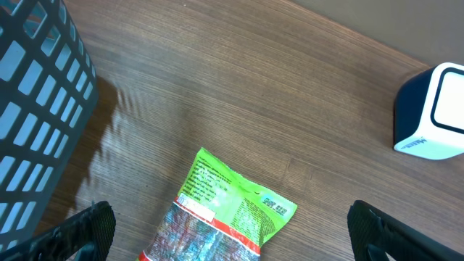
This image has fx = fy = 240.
sideways offset of the snack bag near 228,214 from fingertips - 0.004 m to the left
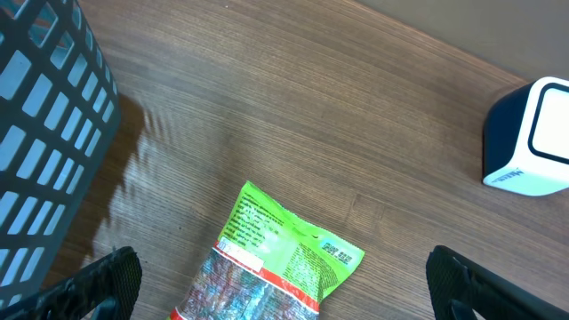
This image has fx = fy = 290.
sideways offset of the snack bag near 279,262 from fingertips - 0.004 m to the left
